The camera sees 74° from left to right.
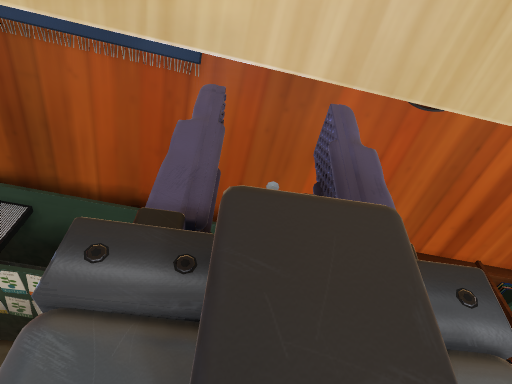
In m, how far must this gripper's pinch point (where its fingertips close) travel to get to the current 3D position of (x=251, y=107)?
1.053

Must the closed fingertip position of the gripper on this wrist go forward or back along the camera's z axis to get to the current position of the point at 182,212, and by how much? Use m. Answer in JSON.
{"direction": "back", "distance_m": 0.064}

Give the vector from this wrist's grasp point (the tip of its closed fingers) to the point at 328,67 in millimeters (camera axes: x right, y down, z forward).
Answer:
(42, -54, 79)

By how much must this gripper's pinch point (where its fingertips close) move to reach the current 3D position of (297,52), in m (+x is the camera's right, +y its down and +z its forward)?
(0.020, -0.062, 0.074)

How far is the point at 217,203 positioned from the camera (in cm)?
145.5

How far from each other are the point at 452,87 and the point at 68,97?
1246 mm

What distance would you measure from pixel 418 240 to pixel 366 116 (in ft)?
2.340

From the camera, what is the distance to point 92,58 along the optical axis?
3.563ft

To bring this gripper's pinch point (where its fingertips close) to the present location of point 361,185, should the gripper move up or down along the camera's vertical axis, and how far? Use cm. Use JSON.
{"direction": "down", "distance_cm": 3.0}

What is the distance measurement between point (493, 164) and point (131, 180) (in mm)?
1418

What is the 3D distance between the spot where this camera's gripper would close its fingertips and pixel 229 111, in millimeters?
1066

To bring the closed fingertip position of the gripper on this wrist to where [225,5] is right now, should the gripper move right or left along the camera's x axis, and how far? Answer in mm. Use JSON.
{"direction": "left", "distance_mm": 27}

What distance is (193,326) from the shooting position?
0.061 metres

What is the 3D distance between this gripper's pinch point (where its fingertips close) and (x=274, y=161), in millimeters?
1162

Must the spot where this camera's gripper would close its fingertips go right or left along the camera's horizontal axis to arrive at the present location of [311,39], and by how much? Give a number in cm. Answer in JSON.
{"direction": "right", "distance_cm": 2.9}

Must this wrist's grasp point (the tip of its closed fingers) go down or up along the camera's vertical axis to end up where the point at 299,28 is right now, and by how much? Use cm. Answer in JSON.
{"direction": "up", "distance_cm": 7.4}

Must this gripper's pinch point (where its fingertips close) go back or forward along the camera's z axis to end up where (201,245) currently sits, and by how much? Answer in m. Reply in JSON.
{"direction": "back", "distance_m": 0.082}

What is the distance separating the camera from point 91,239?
0.070 meters

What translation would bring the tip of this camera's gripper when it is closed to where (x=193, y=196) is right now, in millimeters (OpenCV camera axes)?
(-26, 33, -58)

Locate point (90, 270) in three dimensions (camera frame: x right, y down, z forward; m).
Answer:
(-0.032, 0.015, 0.065)
